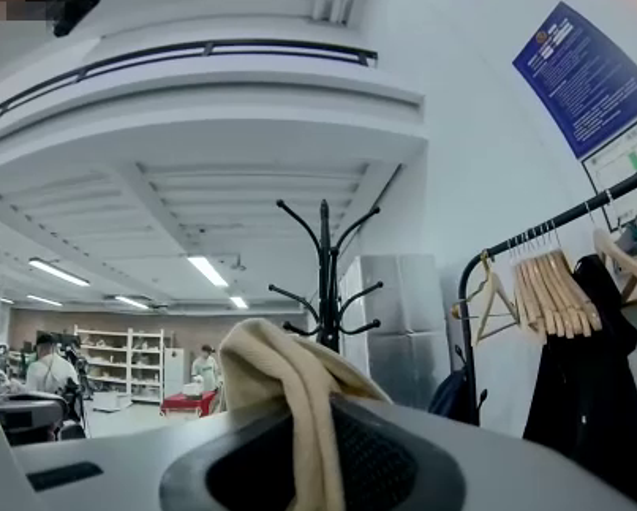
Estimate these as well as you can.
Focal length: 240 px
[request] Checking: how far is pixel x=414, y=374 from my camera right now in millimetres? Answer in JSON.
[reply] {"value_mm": 813}
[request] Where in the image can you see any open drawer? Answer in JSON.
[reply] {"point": null}
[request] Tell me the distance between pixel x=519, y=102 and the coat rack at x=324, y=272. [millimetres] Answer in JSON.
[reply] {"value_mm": 889}
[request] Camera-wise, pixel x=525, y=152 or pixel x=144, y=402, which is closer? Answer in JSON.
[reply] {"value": "pixel x=525, y=152"}
